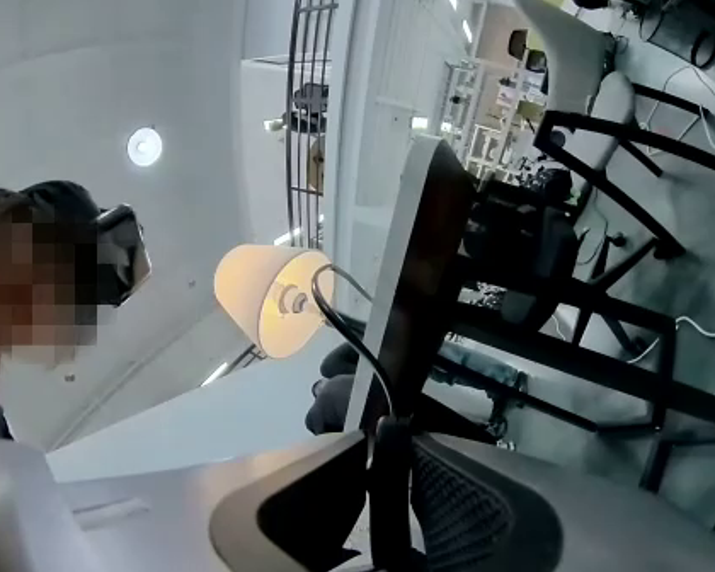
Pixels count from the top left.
Could you estimate how much farther the point at x=291, y=215 is from the camera than the point at x=634, y=334 in metres?
Answer:
Around 3.73 m
How far away from the viewer does the point at x=589, y=130 sit in metres?
Answer:
Around 0.42 m
How far apart are the point at x=623, y=363 and the point at x=337, y=239 in real space, point to point in metres?
Answer:
Around 3.77 m
How far away from the viewer does the point at x=225, y=240 sit in metres?
Answer:
Around 4.75 m
What's the depth of the point at x=520, y=417 in this frame in metres?
Answer:
Around 1.23 m
Order the point at x=337, y=239 and the point at x=623, y=363 by distance to the camera: which is closest?
Answer:
The point at x=623, y=363
Tell me how far it is between the point at x=225, y=240 and the point at x=634, y=334. [metres]
Answer:
Around 5.50 m
